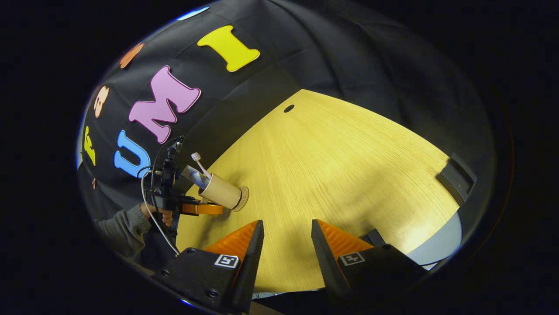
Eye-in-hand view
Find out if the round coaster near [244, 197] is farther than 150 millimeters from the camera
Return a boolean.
true

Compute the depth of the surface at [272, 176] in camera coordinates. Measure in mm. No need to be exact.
It's about 338 millimeters away.

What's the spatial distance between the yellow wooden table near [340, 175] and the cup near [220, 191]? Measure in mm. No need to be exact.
The distance is about 281 millimeters.

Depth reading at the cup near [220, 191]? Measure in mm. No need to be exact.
The depth is 325 millimeters.

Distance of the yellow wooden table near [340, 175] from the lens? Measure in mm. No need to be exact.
Depth: 213 millimeters.

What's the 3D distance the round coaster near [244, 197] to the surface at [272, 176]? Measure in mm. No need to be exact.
I get 104 millimeters.

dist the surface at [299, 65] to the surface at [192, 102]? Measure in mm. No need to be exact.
approx 542 millimeters

